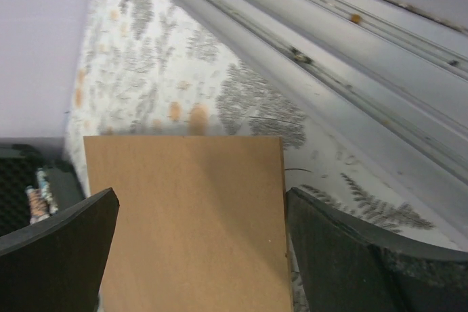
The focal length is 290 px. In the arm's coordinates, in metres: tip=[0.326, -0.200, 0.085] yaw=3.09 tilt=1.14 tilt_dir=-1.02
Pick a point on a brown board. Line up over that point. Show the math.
Brown board: pixel (197, 263)
Spot straight below the gripper: (255, 185)
Offset right in the image: about -0.063 m
Offset up in the image: about -0.067 m
Image right, in the arm's axes = (cos(yaw), sin(yaw)) = (cos(3.09), sin(3.09)) = (-0.999, 0.052)
Image up, in the arm's axes = (-sin(yaw), cos(yaw)) = (-0.052, -0.999)
Move = offset right * image right + offset up * image up = -0.063 * (-0.999, 0.052) + (-0.067) * (-0.052, -0.999) = (0.066, 0.064) m
New position = tip + move = (0.326, -0.200) + (0.066, 0.064) = (0.392, -0.136) m
Distance to move = sqrt(0.066^2 + 0.064^2) = 0.092 m
Lined up before moving (within 0.02 m)? 0.092 >= 0.02, so no
